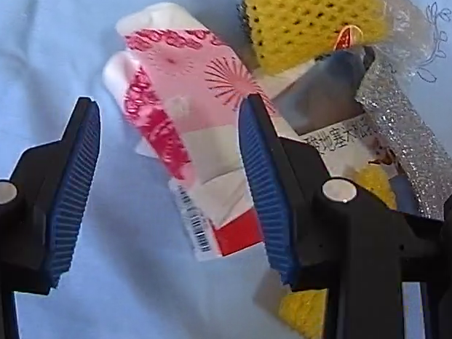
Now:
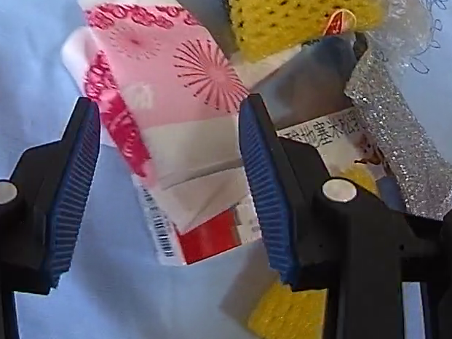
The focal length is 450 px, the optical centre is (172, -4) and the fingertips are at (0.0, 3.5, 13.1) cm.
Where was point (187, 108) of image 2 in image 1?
[218, 117]
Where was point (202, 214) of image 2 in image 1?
[233, 211]
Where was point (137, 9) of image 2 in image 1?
[170, 33]
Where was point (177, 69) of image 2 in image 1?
[208, 83]
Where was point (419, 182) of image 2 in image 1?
[430, 179]
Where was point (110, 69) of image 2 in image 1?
[149, 87]
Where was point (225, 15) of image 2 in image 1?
[245, 36]
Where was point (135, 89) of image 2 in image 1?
[172, 103]
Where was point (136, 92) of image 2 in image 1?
[173, 105]
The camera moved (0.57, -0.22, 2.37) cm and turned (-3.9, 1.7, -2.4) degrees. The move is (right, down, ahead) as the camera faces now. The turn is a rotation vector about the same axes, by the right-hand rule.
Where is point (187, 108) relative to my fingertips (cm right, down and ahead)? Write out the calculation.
Same point in image 1: (218, 117)
Lens distortion: small
Without the rotation = (218, 117) rotated by (3.9, -1.7, 2.4) degrees = (200, 86)
Shift in y = 86 - 108 = -22 px
Pixels from centre = 86 - (-4) = 90 px
Depth = (focal length × move down - pixels from centre × move ahead) / shift = (450 × (-0.22) - 90 × 2.37) / (-22) = (-99 - 213.3) / (-22) = -312.3 / (-22) = 14.2 cm
Right of the camera = (x - centre x) × depth / focal length = (187 - 172) × 14.2 / 450 = 0.5 cm
Down from the camera = (y - centre y) × depth / focal length = (108 - (-4)) × 14.2 / 450 = 3.5 cm
Offset = (right, down, depth) - fingertips = (0.5, 3.5, 14.2) - (0.0, 3.5, 13.1) = (0.5, 0.0, 1.1) cm
Between the fingers? maybe
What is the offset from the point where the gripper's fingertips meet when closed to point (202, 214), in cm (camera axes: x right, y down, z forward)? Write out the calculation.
Same point in image 1: (233, 211)
Lens distortion: noticeable, but triangulation still works here
Without the rotation = (233, 211) rotated by (3.9, -1.7, 2.4) degrees = (210, 176)
Shift in y = 176 - 214 = -38 px
Pixels from centre = 176 - (-4) = 180 px
Depth = (focal length × move down - pixels from centre × move ahead) / shift = (450 × (-0.22) - 180 × 2.37) / (-38) = (-99 - 426.6) / (-38) = -525.6 / (-38) = 13.8 cm
Right of the camera ≈ 1.0 cm
Down from the camera ≈ 7.3 cm
Offset = (right, down, depth) - fingertips = (1.0, 7.3, 13.8) - (0.0, 3.5, 13.1) = (1.0, 3.8, 0.7) cm
Between the fingers? no
